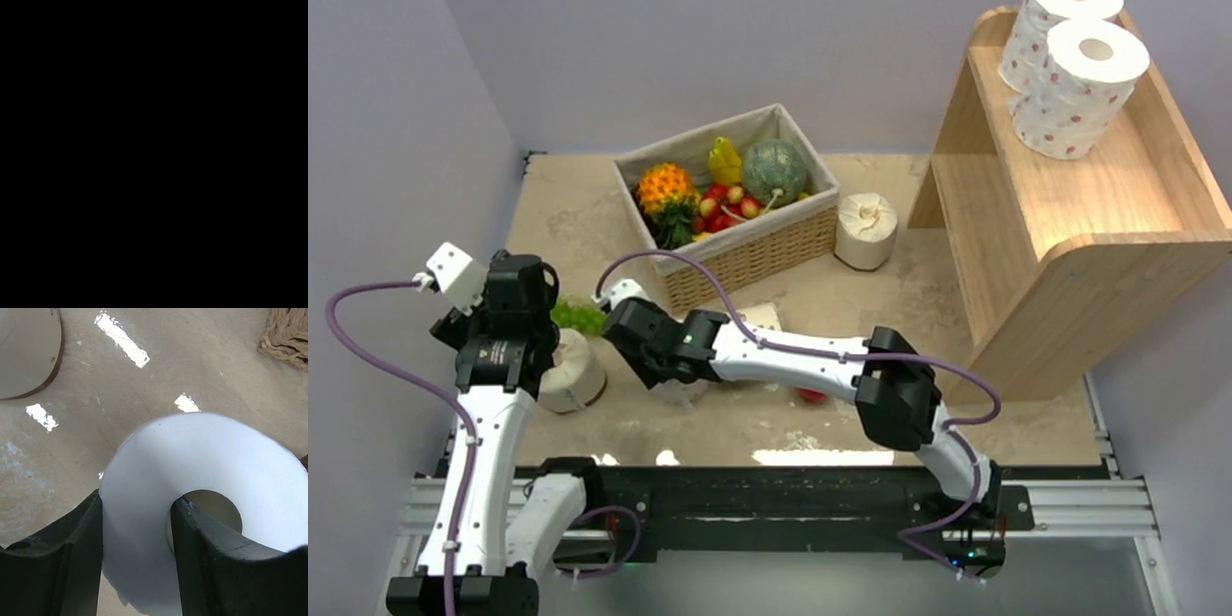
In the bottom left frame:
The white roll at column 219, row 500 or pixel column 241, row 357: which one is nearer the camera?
The white roll at column 219, row 500.

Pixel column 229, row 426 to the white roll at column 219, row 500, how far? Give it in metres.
0.035 metres.

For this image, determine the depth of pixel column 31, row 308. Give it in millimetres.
140 millimetres.

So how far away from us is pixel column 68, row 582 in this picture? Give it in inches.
2.5 inches.

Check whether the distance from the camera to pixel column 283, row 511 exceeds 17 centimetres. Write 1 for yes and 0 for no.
0

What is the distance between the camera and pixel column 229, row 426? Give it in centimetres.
11.8 centimetres.

